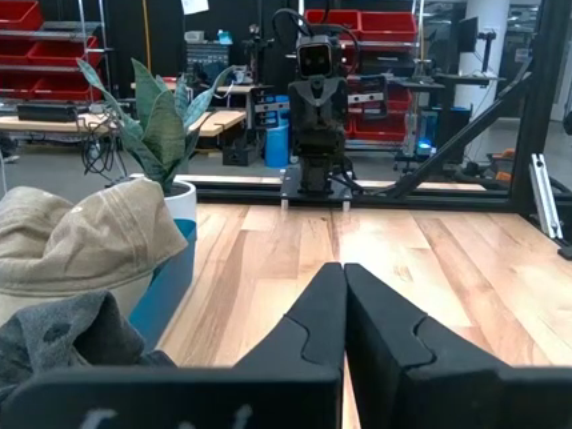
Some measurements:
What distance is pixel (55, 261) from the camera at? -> Roughly 34.8cm
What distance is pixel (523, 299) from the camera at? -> Roughly 47.7cm
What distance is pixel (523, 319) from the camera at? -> Roughly 43.9cm
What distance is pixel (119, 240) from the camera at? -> Roughly 37.3cm
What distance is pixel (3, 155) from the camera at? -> Roughly 277.1cm
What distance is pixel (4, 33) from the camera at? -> Roughly 496.2cm
